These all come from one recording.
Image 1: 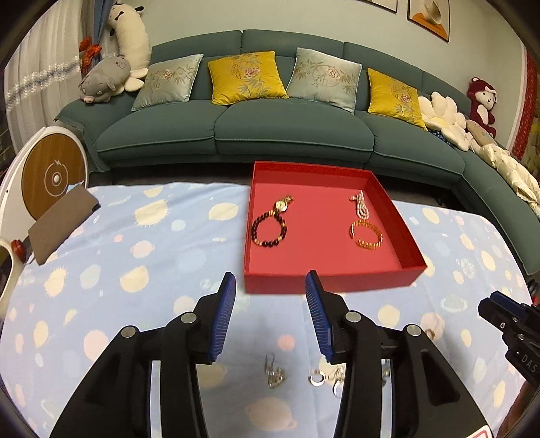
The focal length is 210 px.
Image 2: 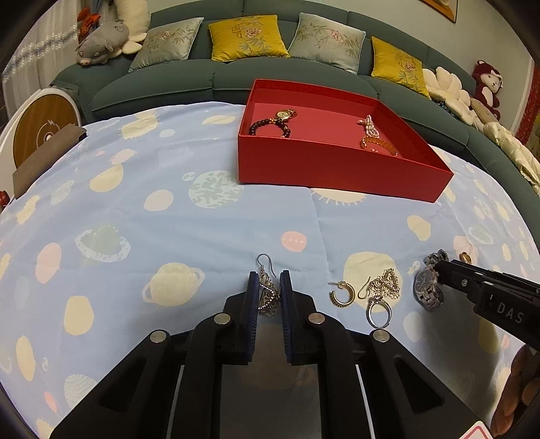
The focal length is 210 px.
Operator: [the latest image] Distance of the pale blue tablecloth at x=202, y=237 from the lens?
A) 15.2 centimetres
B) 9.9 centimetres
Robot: A) 15.2 centimetres
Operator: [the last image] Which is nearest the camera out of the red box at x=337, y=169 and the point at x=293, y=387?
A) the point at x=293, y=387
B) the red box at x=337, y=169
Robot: A) the point at x=293, y=387
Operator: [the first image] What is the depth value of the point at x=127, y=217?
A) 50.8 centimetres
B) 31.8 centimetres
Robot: B) 31.8 centimetres
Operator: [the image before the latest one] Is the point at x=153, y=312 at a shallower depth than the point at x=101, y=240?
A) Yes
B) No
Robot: A) Yes
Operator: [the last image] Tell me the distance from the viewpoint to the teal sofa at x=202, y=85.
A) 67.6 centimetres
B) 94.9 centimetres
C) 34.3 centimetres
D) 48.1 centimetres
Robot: A) 67.6 centimetres
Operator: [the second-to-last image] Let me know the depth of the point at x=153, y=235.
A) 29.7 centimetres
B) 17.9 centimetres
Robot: A) 29.7 centimetres
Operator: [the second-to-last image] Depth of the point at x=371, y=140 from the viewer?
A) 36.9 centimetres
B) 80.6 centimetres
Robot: B) 80.6 centimetres
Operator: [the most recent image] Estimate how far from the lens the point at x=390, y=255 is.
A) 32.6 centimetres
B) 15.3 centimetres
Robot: B) 15.3 centimetres
